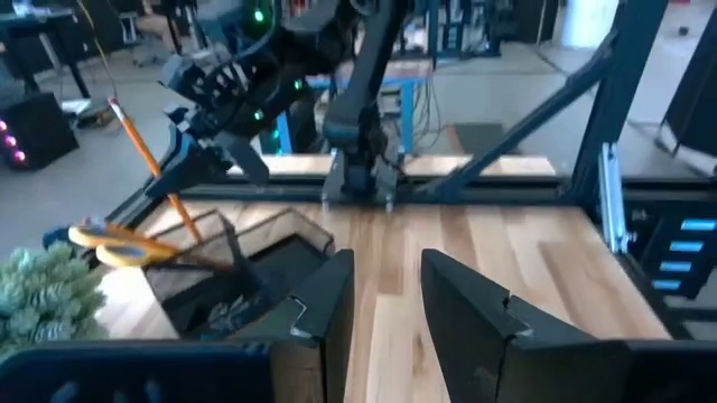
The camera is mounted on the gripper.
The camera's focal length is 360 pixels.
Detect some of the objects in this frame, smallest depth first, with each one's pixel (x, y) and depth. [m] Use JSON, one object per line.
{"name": "green succulent plant", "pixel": [48, 296], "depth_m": 0.320}
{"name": "orange-handled scissors", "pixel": [115, 246], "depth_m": 0.344}
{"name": "black mesh pen holder", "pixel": [229, 280], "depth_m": 0.457}
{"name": "black computer tower", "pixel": [35, 132], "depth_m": 2.684}

